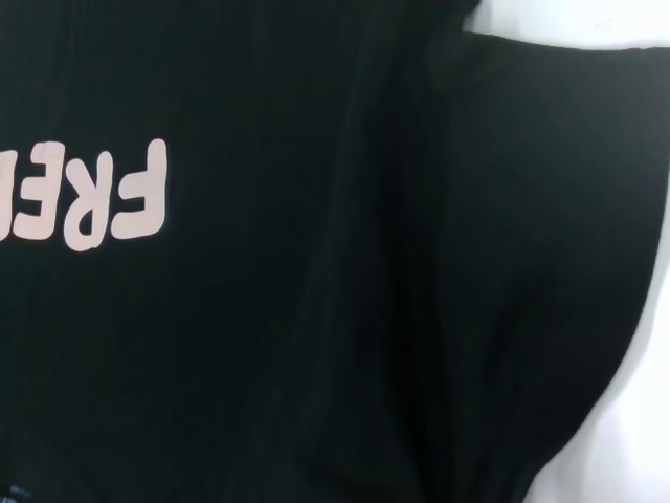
Q: Is the camera more than 500 mm away from the sleeve at [544, 209]?
(1) No (2) Yes
A: (1)
Q: What is the true 3D distance from the sleeve at [544, 209] to the spot at pixel [166, 449]?
(1) 379 mm (2) 45 mm (3) 186 mm (4) 91 mm
A: (3)
Q: So how far away from us is the spot at pixel [605, 252] in this picture?
(1) 205 mm (2) 104 mm (3) 407 mm (4) 52 mm
A: (1)
